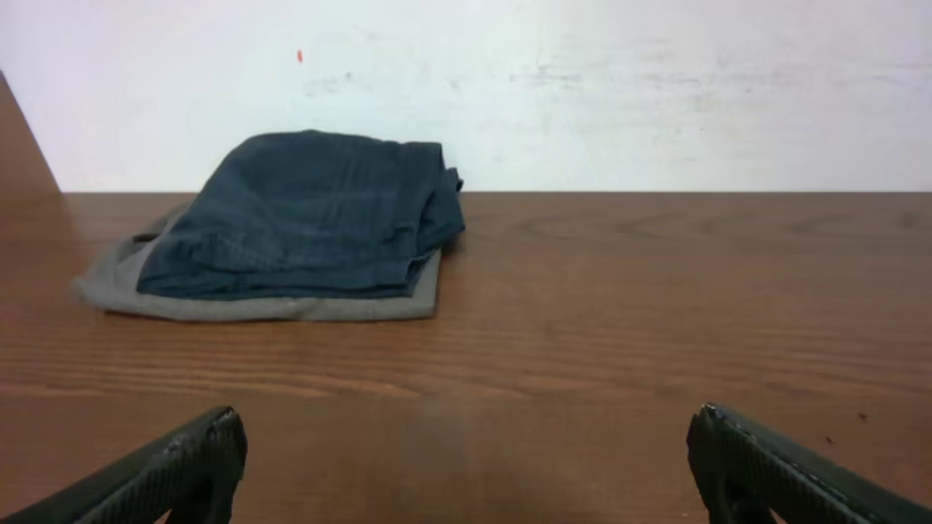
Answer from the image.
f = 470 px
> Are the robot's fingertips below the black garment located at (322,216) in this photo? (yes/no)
Yes.
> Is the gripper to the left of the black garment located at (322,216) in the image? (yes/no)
No.
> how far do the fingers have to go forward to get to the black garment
35.4cm along the approach axis.
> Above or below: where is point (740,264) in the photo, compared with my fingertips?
Point (740,264) appears above the fingertips in the photo.
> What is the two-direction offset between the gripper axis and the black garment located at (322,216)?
It's 14.0cm to the left and 8.7cm down in the gripper's frame.
